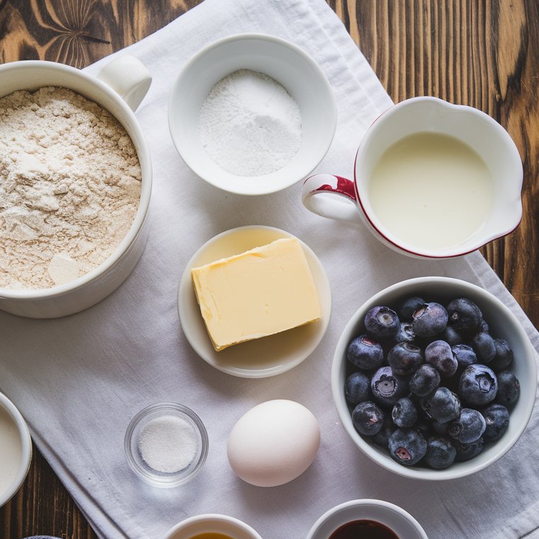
Question: In this picture, how far from the camera is the surface at x=40, y=495 (cm)? Leave out the unit.
Answer: 62.0

Question: What depth would a depth sensor at the camera report for the white bowl of blueberries at x=434, y=378 (cm)? Leave out the unit.
Answer: 53.6

Question: Work out how far the large white mug with handle at x=428, y=181 is from the camera's viewpoint. I need it in cm. Leave out the unit.
Answer: 59.5

Question: Report the depth value at the white plate under butter. I need it in cm. Leave out the unit.
Answer: 60.2

Question: How far apart are the large white mug with handle at x=428, y=181 and the white plate under butter at x=267, y=345 in real space, point to point (cm)? Leave out the unit.
Answer: 13.7

Question: Please verify whether the lens is less than 110cm from the surface at x=466, y=220. Yes or no?
Answer: Yes

Question: Find the distance between the surface at x=316, y=249 and the camera. I need it in cm. Leave out the unit.
Answer: 61.8

Question: Given 78cm, is the surface at x=484, y=193 nearer the camera than that? Yes or no?
Answer: Yes

